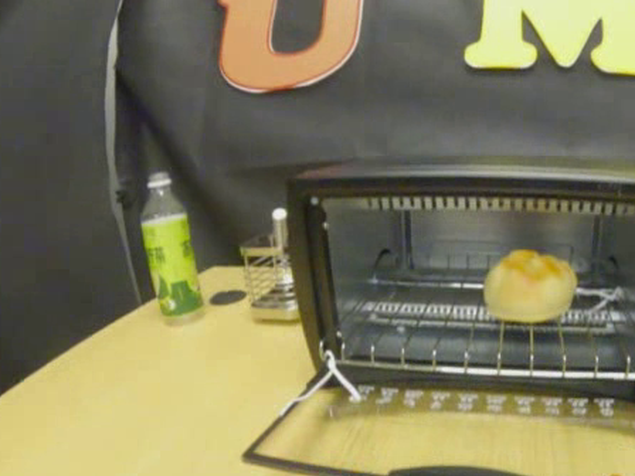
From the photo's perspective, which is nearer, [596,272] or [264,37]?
[596,272]

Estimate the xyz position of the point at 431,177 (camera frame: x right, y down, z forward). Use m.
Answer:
(0.070, -0.045, 0.286)

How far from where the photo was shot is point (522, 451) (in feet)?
0.821

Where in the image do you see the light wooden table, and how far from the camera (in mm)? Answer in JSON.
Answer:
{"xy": [139, 459], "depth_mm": 318}

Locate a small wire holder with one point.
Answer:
(268, 274)

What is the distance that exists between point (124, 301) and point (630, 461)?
93.5 centimetres

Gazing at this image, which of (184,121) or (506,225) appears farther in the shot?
(184,121)

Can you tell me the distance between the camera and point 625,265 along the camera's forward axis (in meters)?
0.326

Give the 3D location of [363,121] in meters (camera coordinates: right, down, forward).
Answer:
(0.061, -0.212, 0.719)

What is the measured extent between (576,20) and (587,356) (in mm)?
629

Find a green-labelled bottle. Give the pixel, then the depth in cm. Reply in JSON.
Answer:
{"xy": [169, 250], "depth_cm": 55.2}

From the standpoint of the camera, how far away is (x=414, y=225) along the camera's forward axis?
1.621 ft

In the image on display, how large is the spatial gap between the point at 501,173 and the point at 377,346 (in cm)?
18.5

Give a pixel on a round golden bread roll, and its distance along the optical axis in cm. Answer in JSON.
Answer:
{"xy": [530, 284], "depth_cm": 28.7}

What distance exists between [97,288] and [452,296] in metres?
0.738

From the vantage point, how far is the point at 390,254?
0.473m

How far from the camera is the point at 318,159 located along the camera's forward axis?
0.749 metres

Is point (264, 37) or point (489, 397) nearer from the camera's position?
point (489, 397)

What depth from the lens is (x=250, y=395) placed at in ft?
1.279

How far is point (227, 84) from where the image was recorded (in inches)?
31.88

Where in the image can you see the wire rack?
[492,339]

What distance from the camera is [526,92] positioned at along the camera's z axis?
0.628 metres
